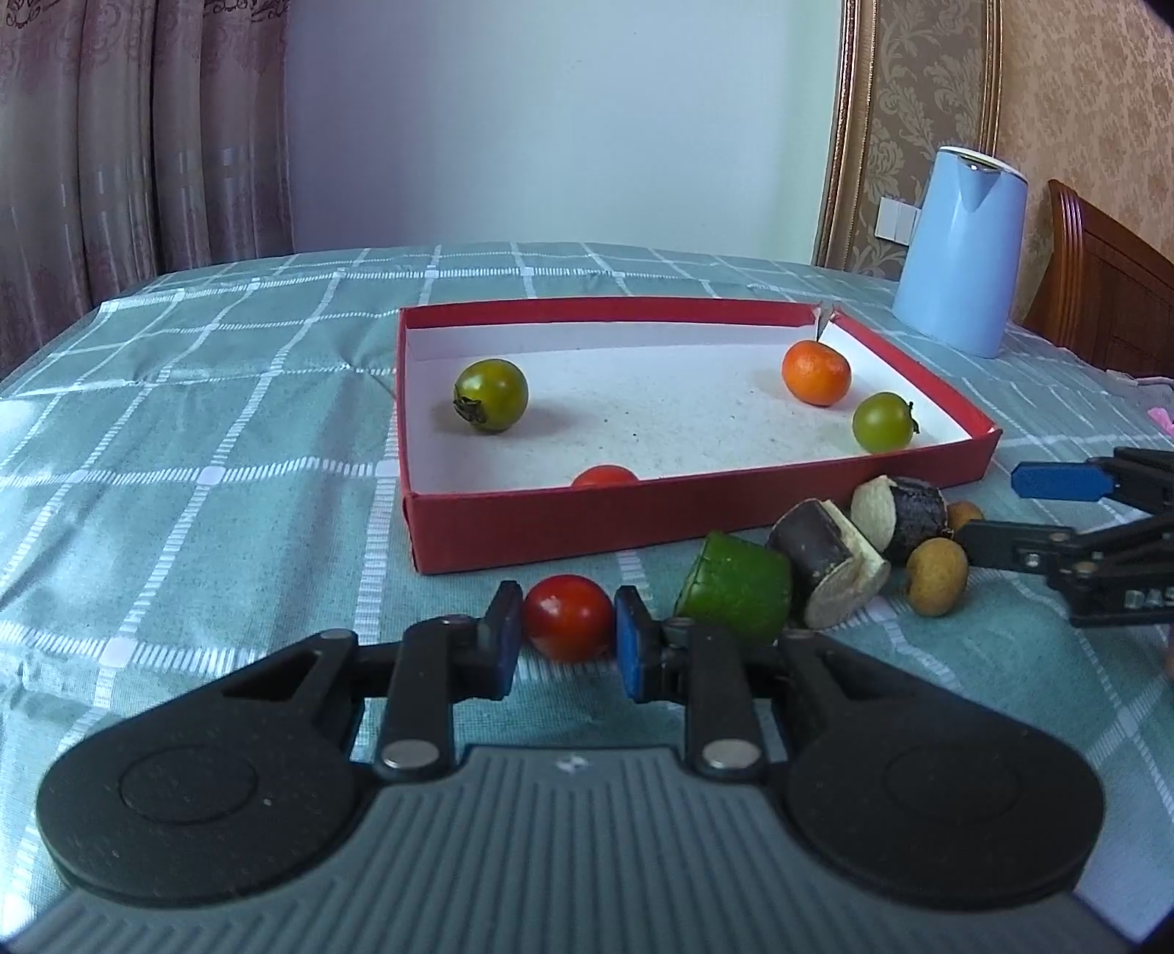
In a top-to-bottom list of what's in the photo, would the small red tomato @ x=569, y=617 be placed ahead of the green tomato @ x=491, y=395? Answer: No
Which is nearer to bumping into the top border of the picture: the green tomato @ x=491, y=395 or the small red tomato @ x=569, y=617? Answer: The green tomato
